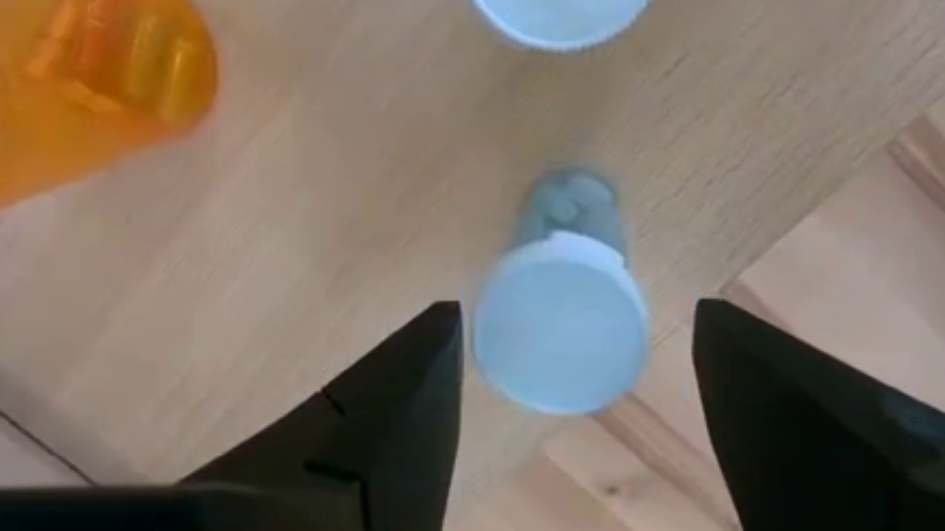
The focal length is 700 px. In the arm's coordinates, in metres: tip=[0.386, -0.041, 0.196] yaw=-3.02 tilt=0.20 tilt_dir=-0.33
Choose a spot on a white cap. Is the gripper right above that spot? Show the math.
White cap: pixel (565, 321)
Going straight down, the gripper lands at: (596, 337)
Offset right in the image ~ -0.005 m
Offset up in the image ~ 0.004 m
Image right, in the arm's axes = (cos(yaw), sin(yaw)) = (cos(-3.02), sin(-3.02)) = (-0.993, -0.121)
Image up, in the arm's axes = (-sin(yaw), cos(yaw)) = (0.121, -0.993)
Move = offset right * image right + offset up * image up = -0.005 * (-0.993, -0.121) + 0.004 * (0.121, -0.993) = (0.005, -0.003) m
Target = tip + move = (0.386, -0.041) + (0.005, -0.003) = (0.391, -0.044) m
Length of the move = sqrt(0.005**2 + (-0.003)**2) = 0.006 m
Lined up (within 0.02 m)? 0.006 < 0.02, so yes
